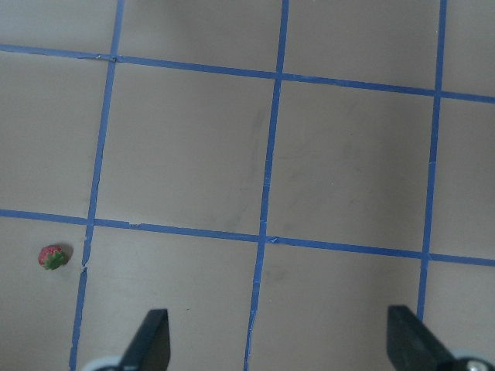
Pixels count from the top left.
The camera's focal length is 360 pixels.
Teleop check — nudging the hand 70 centimetres forward, would it still be short of the small red strawberry at (52, 256)? Yes or no? Answer: No
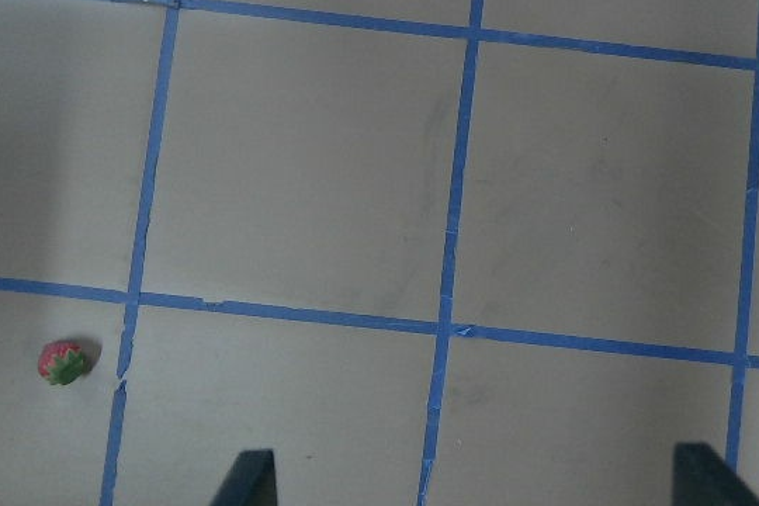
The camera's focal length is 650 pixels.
Teleop check — nudging the hand 13 centimetres forward, would it still be short of the small red strawberry at (61, 364)? Yes or no? Answer: Yes
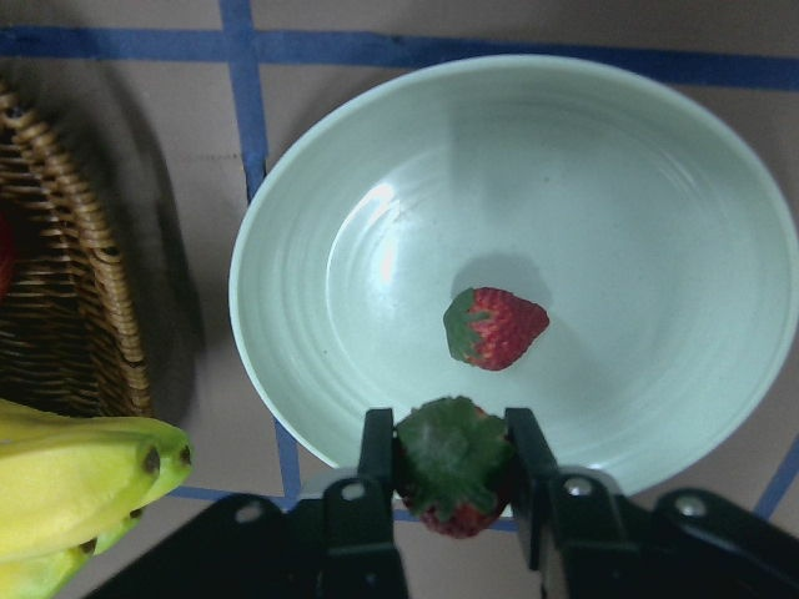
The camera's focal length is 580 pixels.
Teleop check — nudging the hand 3.9 centimetres forward, would it still be short of the small red strawberry at (492, 325)? Yes or no? Answer: Yes
